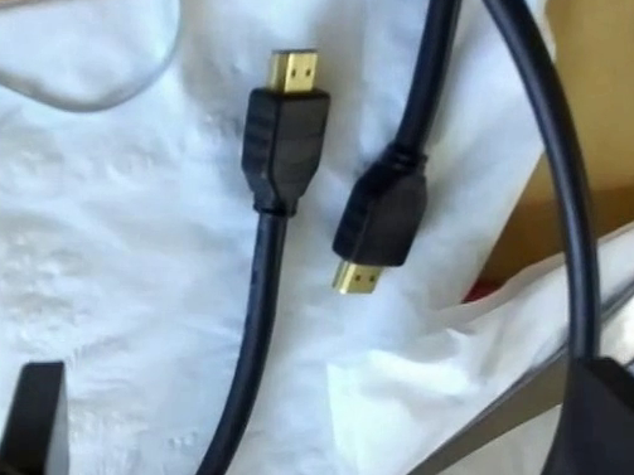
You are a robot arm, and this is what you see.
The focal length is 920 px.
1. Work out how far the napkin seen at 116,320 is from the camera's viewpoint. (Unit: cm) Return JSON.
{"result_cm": 23.6}
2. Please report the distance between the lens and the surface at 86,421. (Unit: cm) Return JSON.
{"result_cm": 24.3}
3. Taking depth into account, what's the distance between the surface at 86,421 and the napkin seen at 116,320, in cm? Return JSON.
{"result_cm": 3.1}
